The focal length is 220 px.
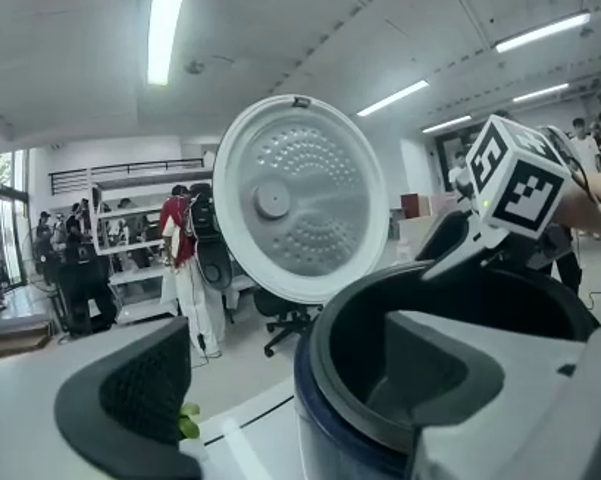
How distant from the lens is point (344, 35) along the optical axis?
1801mm

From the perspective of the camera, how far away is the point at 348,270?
29.9 cm

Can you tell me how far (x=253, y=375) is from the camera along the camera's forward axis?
1524 millimetres

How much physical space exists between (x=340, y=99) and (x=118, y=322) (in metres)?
4.679

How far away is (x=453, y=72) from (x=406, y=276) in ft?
14.417

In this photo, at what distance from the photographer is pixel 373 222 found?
33.6 cm

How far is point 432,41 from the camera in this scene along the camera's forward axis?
1911 mm

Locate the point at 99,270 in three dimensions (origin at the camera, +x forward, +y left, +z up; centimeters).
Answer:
(157.4, 179.7, -33.3)

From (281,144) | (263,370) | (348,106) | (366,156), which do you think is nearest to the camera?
(281,144)

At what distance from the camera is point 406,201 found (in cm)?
490.9

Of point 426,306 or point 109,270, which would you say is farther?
point 109,270

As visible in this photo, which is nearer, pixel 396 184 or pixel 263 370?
pixel 263 370

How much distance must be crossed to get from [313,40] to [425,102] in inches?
129.41

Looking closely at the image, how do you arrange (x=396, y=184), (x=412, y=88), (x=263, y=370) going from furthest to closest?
1. (x=396, y=184)
2. (x=412, y=88)
3. (x=263, y=370)

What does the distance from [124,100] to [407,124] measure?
5.804 m

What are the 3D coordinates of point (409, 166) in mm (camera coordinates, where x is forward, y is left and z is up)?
(4914, -2672, 1738)

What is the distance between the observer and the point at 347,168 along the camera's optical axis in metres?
0.315

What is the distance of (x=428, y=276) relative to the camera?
24.4cm

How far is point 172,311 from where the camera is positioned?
1.948m

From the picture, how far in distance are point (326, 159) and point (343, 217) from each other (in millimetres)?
86

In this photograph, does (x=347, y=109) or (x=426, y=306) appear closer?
(x=426, y=306)

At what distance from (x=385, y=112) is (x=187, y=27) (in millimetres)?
4232

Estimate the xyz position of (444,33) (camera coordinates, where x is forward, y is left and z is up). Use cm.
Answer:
(172.1, -180.1, 243.1)
